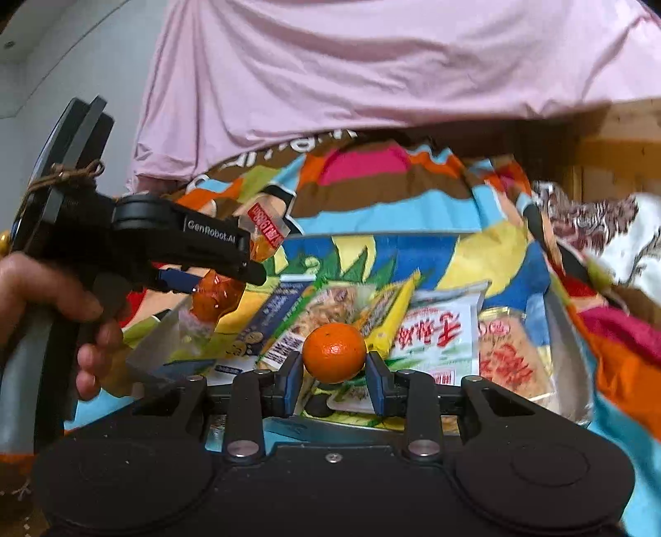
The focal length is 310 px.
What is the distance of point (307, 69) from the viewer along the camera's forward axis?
574 millimetres

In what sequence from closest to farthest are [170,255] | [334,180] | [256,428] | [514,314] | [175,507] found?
[175,507]
[256,428]
[170,255]
[514,314]
[334,180]

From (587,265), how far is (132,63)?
1589 mm

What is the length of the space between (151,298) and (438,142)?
567 mm

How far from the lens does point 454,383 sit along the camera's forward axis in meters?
0.158

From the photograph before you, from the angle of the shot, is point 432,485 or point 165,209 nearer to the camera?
point 432,485

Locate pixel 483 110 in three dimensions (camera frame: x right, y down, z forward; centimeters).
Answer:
(25.9, -30.1, 42.7)

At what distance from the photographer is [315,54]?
555 millimetres

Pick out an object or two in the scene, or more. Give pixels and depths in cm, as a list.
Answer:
- box [557, 326]: 17.8 cm
- packet [217, 299]: 23.2 cm
- small mandarin [334, 350]: 13.6 cm

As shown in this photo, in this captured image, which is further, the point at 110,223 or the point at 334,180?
the point at 334,180

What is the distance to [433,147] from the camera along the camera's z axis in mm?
507

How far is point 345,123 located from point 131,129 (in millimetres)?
1045

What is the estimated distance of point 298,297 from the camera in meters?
0.322

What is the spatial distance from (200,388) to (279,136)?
0.609 m

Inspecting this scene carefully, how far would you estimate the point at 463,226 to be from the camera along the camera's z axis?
36.1 cm

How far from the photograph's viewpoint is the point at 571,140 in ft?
1.370

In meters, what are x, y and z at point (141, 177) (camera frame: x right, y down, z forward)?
(-0.522, -0.290, 0.682)

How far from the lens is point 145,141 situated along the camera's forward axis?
0.704 metres
